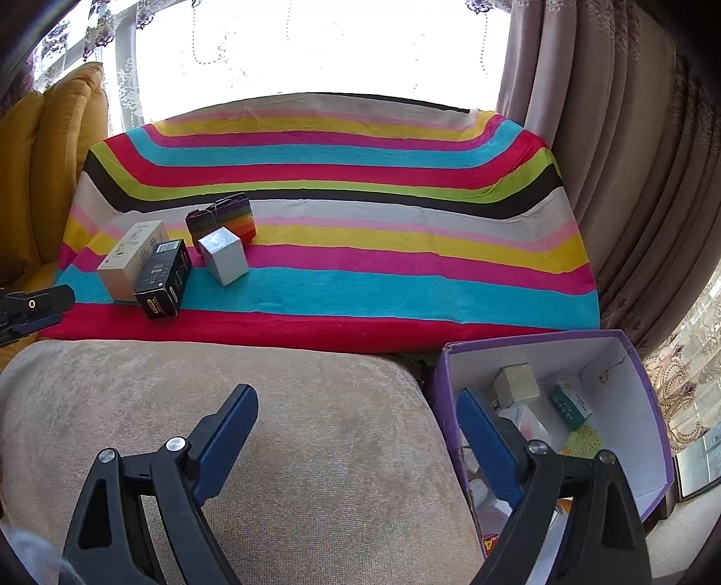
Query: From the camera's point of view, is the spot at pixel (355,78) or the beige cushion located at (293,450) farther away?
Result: the spot at pixel (355,78)
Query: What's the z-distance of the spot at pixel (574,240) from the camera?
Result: That's 31.1 centimeters.
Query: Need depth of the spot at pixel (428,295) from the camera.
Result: It's 27.4 centimeters away.
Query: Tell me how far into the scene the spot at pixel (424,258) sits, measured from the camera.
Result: The camera is 31.5 centimeters from the spot at pixel (424,258).
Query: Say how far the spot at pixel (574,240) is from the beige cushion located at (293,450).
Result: Estimated: 44.2 centimeters.
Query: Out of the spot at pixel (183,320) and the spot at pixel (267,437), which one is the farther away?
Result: The spot at pixel (183,320).
